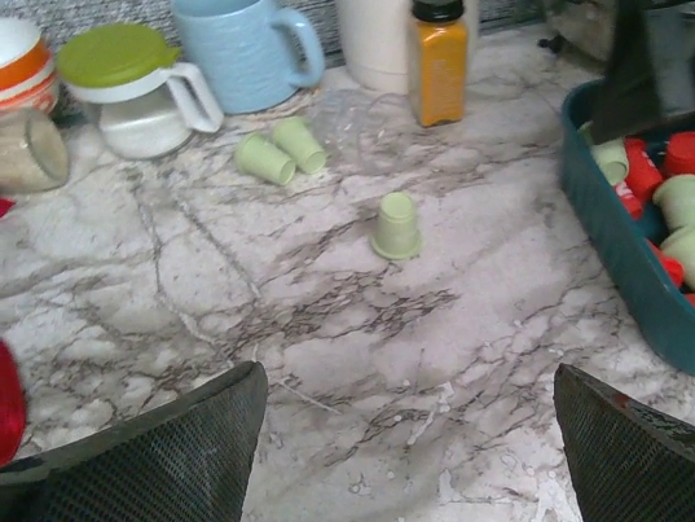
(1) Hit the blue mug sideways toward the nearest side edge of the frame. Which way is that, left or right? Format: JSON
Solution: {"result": "left"}
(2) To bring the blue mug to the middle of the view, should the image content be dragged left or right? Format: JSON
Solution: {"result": "right"}
